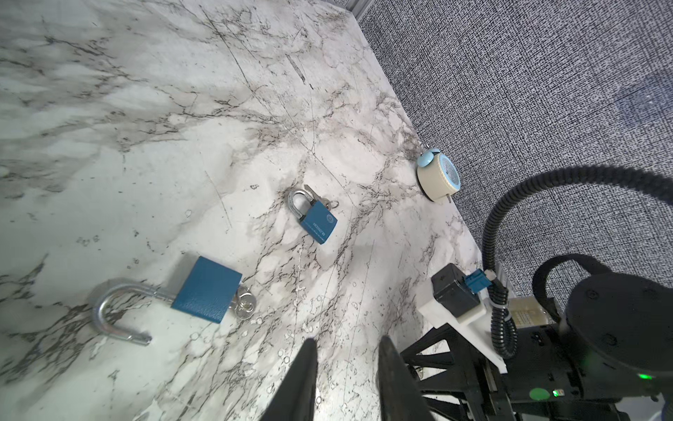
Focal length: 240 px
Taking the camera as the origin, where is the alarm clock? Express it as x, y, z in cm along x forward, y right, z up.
(45.1, 17.5, 6.7)
